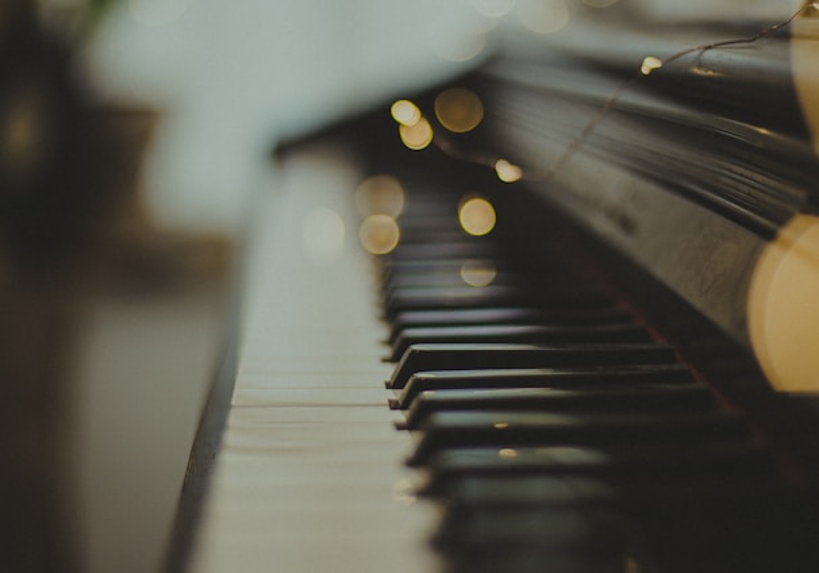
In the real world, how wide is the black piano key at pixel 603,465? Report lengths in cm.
About 0.9 centimeters.
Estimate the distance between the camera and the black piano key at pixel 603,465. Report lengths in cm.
About 37.7 centimeters.
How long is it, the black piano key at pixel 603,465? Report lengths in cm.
About 9.3 centimeters.
